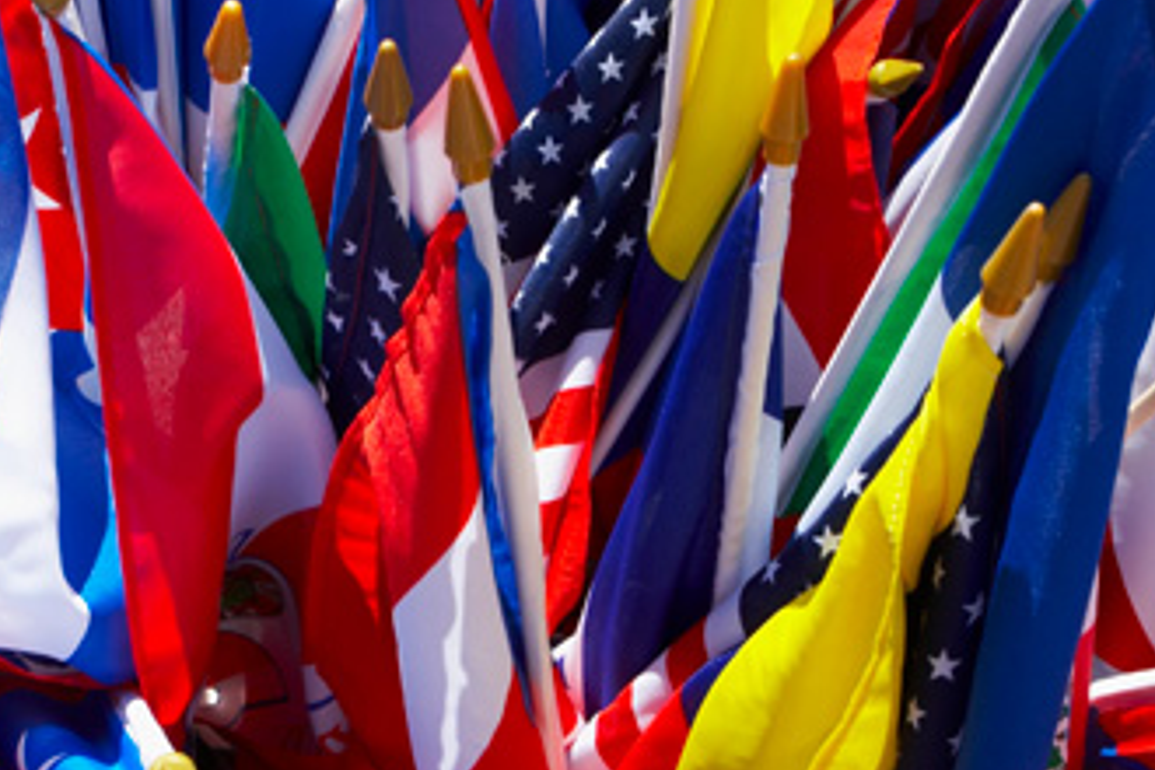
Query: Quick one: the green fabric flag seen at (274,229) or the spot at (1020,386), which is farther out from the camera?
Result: Probably the green fabric flag seen at (274,229).
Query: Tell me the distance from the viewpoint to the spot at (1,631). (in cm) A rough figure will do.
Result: Roughly 71 cm from the viewpoint.
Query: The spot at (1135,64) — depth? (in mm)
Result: About 585 mm from the camera.
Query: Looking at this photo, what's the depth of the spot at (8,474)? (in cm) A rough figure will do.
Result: 72 cm, roughly.
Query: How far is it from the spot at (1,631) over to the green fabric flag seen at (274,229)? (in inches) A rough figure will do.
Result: Looks like 7 in.
